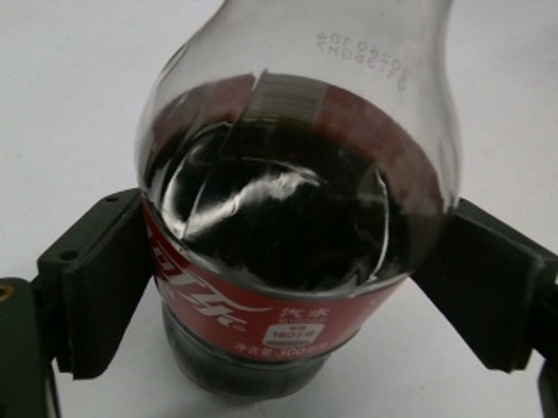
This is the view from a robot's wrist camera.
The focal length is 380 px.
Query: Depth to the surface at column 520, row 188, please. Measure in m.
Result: About 0.235 metres.
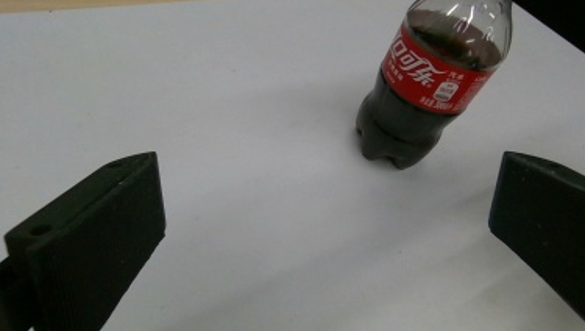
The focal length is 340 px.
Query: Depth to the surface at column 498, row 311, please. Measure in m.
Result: About 0.206 metres.
